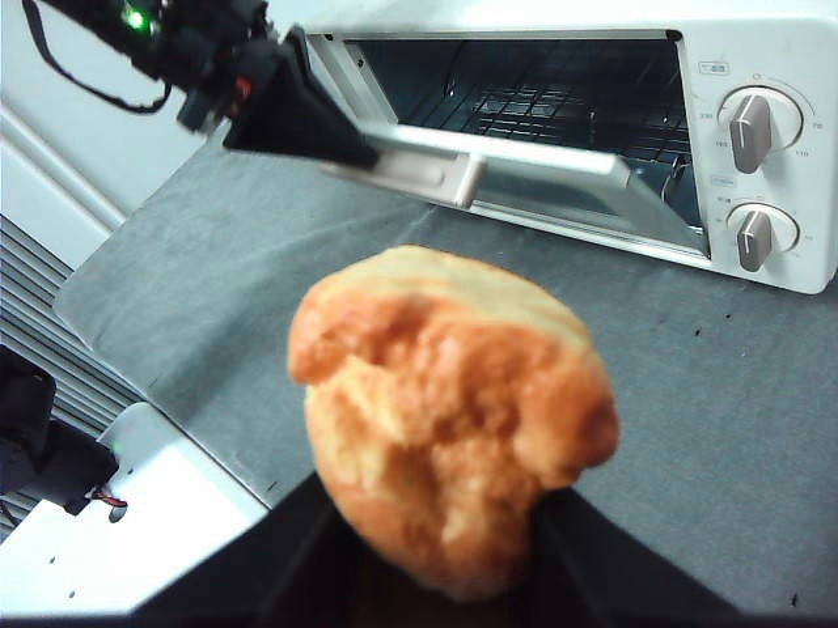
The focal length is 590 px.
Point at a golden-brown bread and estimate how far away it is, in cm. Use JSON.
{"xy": [447, 404], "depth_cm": 7.9}
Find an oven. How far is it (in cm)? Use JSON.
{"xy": [773, 54], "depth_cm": 24.3}
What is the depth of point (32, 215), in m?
1.374
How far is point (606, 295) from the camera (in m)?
0.437
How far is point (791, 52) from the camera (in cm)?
23.8
